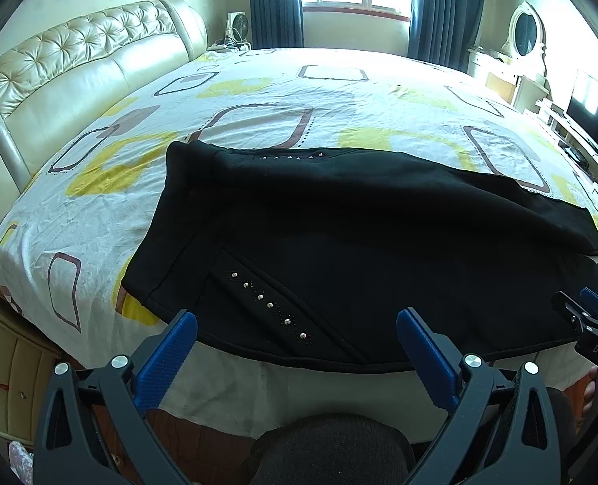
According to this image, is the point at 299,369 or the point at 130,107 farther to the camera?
the point at 130,107

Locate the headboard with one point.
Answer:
(80,74)

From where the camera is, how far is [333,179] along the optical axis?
9.40 inches

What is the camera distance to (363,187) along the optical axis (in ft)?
0.77

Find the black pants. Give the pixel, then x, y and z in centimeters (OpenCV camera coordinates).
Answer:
[356, 231], at (5.5, -1.0, 22.8)

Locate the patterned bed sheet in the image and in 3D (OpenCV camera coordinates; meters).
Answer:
(257,94), at (-0.105, -0.382, 0.535)

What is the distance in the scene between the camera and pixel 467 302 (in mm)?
183

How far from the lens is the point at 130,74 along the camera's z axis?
2.306 feet

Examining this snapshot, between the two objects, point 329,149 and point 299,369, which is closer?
point 299,369

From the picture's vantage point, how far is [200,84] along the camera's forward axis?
0.68m

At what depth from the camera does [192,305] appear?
0.19 m

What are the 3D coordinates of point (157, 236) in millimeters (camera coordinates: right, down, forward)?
(-154, -6, 233)

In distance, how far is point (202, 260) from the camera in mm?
214

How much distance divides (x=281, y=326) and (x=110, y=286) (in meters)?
0.20

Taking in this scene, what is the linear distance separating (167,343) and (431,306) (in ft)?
0.65

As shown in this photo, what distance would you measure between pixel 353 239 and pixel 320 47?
313.5cm

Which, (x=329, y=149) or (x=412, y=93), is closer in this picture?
(x=329, y=149)

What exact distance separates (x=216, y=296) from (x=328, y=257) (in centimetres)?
10.2

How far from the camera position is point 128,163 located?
0.37 metres

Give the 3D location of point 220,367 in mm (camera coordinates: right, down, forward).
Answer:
(-67, 108, 182)
